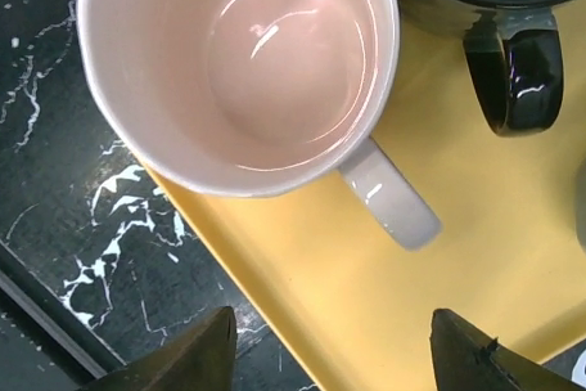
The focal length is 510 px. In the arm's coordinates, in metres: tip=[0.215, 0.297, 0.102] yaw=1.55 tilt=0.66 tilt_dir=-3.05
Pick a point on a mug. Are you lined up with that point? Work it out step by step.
Mug: at (239, 55)
Spot straight below the gripper: (350, 251)
Offset right in the image ~ -0.036 m
Offset up in the image ~ 0.079 m
Image right, in the arm's axes = (cos(yaw), sin(yaw)) = (cos(1.55), sin(1.55)) = (0.021, 1.000)
Image up, in the arm's axes = (-sin(yaw), cos(yaw)) = (-1.000, 0.021)
Move = offset right * image right + offset up * image up = -0.036 * (0.021, 1.000) + 0.079 * (-1.000, 0.021) = (-0.080, -0.034) m
Target = tip + move = (0.215, 0.297) + (-0.080, -0.034) = (0.135, 0.263) m
Distance to move = sqrt((-0.080)**2 + (-0.034)**2) = 0.087 m
Lined up (within 0.02 m)? 0.087 >= 0.02, so no
